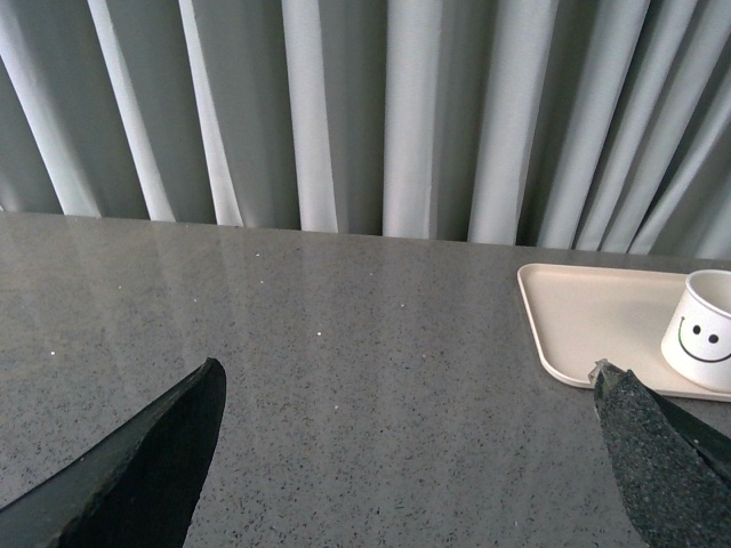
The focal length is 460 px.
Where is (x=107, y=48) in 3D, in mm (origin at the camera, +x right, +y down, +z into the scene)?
(-326, -295, 573)

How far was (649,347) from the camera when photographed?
18.87 inches

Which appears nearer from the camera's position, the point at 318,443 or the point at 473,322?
the point at 318,443

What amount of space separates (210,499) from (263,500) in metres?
0.04

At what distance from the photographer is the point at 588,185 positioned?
621 millimetres

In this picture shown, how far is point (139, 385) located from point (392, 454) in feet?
0.81

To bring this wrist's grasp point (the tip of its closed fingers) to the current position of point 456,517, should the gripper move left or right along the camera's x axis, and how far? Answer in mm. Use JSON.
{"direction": "right", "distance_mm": 56}

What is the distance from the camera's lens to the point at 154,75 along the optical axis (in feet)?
2.00

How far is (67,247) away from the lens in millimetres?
665

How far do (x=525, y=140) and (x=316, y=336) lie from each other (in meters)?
0.37

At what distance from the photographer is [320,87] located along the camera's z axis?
22.40 inches

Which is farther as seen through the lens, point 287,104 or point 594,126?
point 287,104

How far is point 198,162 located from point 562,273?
557 millimetres

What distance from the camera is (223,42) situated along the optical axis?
55.8cm

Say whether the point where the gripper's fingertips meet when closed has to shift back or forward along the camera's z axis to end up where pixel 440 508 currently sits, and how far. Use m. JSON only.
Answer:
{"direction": "forward", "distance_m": 0.223}

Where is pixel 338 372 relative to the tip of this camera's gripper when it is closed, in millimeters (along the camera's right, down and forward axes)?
(-34, 67, 341)

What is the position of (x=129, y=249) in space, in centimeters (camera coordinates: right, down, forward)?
(-34.3, -4.6, 66.2)

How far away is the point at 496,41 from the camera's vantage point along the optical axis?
542mm

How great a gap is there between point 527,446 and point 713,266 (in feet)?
1.56

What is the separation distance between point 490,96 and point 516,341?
0.32 m

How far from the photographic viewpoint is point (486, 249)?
667 mm

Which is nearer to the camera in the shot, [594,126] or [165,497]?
[165,497]

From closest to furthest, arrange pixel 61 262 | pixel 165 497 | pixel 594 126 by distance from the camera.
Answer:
pixel 165 497
pixel 594 126
pixel 61 262

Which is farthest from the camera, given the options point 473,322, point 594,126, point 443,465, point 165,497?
point 594,126

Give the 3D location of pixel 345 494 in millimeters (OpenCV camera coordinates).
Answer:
(-14, 157, 333)

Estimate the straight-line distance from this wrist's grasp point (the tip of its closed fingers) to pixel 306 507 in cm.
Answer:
26.9

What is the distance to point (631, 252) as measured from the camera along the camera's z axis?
67.3cm
